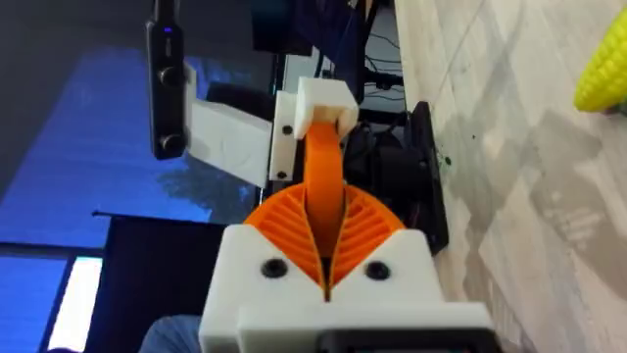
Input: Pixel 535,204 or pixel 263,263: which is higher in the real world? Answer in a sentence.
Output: Of pixel 535,204 and pixel 263,263, pixel 263,263 is higher.
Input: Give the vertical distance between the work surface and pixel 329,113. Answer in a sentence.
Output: Pixel 329,113 is 16.1 cm above the work surface.
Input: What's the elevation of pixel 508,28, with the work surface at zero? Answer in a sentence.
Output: Pixel 508,28 is 0.0 cm above the work surface.
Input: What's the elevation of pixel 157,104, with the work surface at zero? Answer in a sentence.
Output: Pixel 157,104 is 29.9 cm above the work surface.
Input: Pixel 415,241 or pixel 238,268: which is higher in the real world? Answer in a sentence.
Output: The one that's higher is pixel 238,268.
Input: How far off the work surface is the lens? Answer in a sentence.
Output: The lens's height over the work surface is 18.8 cm.
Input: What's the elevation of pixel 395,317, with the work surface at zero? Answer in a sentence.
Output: Measured up from the work surface, pixel 395,317 is at 15.7 cm.
